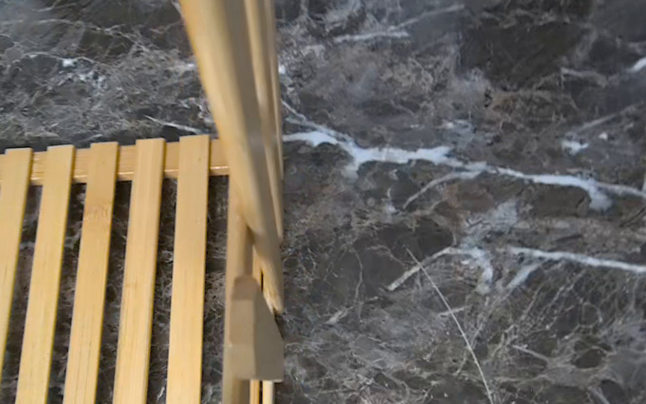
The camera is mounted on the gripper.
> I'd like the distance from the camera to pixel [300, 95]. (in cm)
I'd say 30.9 cm.
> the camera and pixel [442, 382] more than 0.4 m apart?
no
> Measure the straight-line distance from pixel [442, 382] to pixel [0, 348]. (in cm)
Estimated: 25.5 cm.
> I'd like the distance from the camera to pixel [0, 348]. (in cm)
Approximately 21.7 cm.
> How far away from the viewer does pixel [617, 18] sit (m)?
The camera is 0.333 m from pixel [617, 18].
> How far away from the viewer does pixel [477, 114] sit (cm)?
The depth is 30.8 cm.
